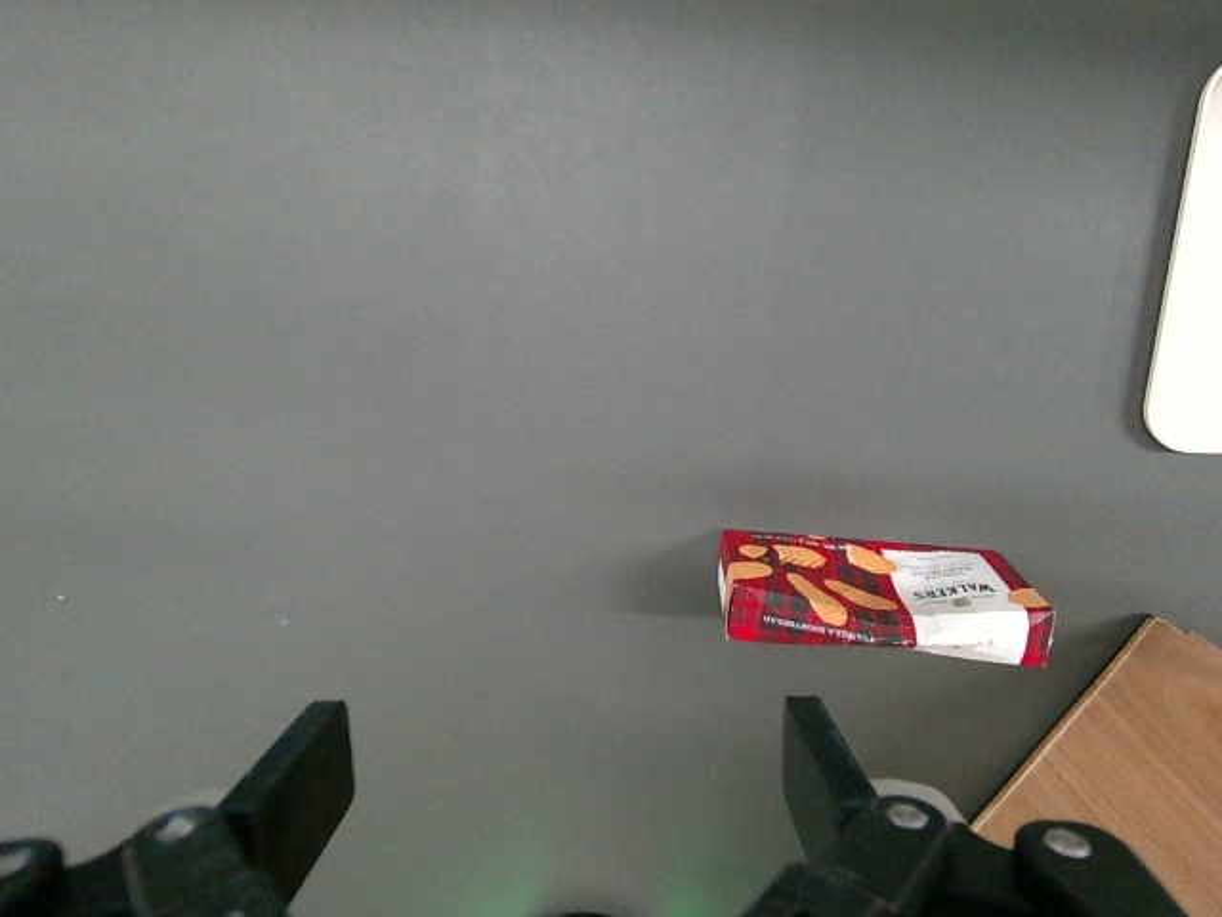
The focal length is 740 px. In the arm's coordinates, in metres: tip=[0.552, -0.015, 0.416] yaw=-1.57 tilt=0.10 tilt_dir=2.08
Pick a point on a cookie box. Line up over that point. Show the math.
Cookie box: at (879, 597)
Spot straight below the gripper: (646, 421)
Error right in the picture ~ 0.164 m
Error up in the picture ~ -0.111 m
Picture right, in the arm's axes = (cos(yaw), sin(yaw)) = (cos(-1.57), sin(-1.57)) = (0.001, -1.000)
Picture up, in the arm's axes = (-sin(yaw), cos(yaw)) = (1.000, 0.001)
Move = error right * picture right + error up * picture up = 0.164 * (0.001, -1.000) + (-0.111) * (1.000, 0.001) = (-0.111, -0.164) m
Goal = tip + move = (0.552, -0.015) + (-0.111, -0.164) = (0.441, -0.179) m
Distance to move = sqrt((-0.111)**2 + (-0.164)**2) = 0.198 m
Lined up before the move (within 0.02 m)? 0.198 >= 0.02, so no
